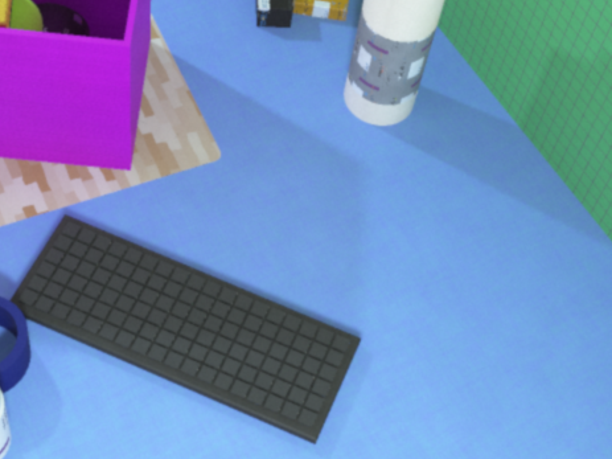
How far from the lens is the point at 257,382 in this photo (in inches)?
51.72

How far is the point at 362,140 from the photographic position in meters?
1.520

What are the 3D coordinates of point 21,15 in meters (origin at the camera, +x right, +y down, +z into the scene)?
(-0.312, -0.235, 1.374)

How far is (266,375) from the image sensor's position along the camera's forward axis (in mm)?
1320

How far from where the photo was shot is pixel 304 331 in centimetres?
135.2

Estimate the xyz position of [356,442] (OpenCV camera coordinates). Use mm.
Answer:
(52, 220, 1309)

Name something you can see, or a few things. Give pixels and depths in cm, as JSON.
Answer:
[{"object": "bottle", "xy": [398, 19], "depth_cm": 137.6}]

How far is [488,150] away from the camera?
1.534m

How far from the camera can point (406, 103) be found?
1.515 m

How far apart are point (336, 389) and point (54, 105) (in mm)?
431

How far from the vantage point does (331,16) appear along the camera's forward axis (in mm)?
1615

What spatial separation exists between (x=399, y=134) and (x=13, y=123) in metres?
0.461

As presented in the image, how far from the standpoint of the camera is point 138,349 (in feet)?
4.326
